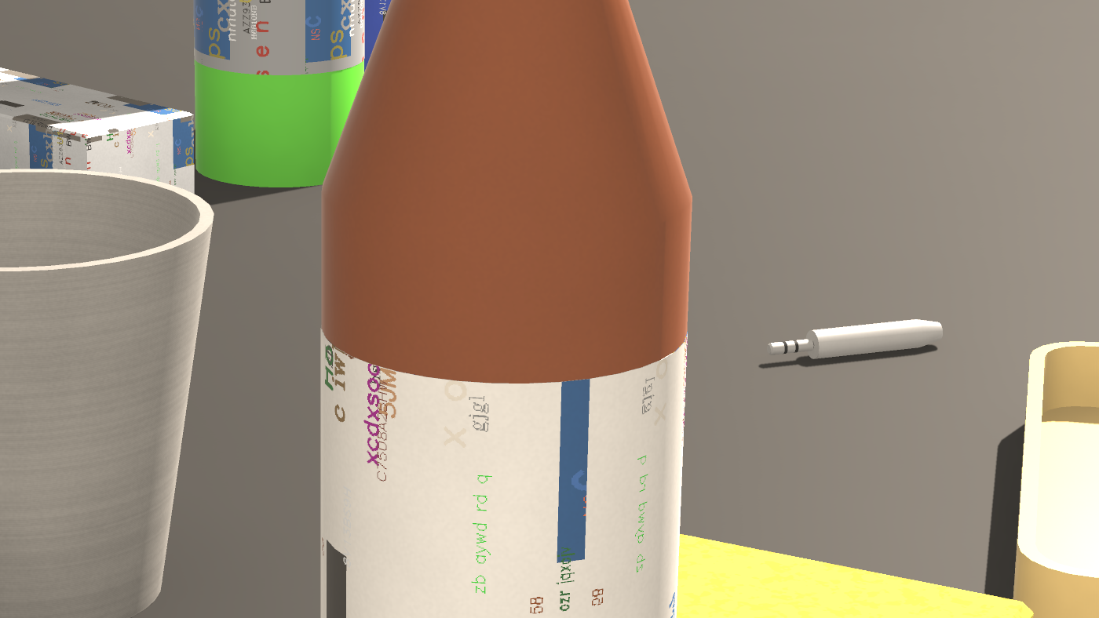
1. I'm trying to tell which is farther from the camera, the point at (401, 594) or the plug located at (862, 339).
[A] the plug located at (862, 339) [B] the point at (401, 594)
A
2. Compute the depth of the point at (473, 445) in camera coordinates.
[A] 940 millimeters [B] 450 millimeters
B
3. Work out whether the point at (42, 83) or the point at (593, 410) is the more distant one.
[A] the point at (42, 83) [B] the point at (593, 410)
A
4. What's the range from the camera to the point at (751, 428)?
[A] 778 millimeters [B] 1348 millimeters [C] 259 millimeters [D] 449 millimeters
A
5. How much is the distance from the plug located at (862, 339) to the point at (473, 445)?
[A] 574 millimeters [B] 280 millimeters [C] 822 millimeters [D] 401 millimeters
D
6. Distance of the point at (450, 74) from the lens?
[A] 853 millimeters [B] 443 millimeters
B
